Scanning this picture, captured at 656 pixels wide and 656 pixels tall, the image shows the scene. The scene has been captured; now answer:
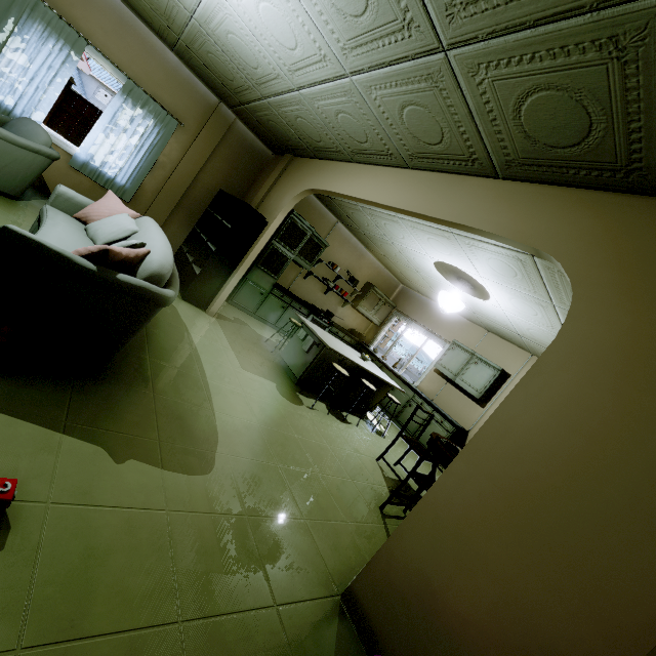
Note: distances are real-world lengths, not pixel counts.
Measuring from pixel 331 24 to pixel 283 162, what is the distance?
343cm

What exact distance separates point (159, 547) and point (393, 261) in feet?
22.3

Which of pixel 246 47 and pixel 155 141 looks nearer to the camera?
pixel 246 47

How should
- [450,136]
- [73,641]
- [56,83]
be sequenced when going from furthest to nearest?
1. [56,83]
2. [450,136]
3. [73,641]

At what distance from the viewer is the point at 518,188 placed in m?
2.32

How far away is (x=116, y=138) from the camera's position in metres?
5.00

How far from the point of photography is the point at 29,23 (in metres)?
4.11

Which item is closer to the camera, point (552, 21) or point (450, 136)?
point (552, 21)

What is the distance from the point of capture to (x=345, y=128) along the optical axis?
11.0 feet

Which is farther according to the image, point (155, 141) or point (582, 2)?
point (155, 141)

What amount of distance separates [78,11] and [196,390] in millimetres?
5329

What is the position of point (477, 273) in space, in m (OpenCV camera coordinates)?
(2.04, -0.75, 4.48)

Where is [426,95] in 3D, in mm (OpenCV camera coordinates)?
(661, -1551, 2191)

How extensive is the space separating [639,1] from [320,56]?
6.91 feet

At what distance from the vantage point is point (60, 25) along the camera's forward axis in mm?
4246

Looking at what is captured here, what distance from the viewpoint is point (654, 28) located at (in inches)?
45.9

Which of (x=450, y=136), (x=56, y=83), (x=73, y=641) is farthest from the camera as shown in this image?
(x=56, y=83)

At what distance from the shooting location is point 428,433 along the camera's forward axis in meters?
6.45

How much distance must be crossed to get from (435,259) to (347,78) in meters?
3.16

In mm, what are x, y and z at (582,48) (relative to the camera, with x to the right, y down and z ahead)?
(1059, -1162, 1364)

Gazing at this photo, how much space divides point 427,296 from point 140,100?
679cm

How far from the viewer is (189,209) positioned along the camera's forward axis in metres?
5.92

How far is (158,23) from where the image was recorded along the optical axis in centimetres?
422
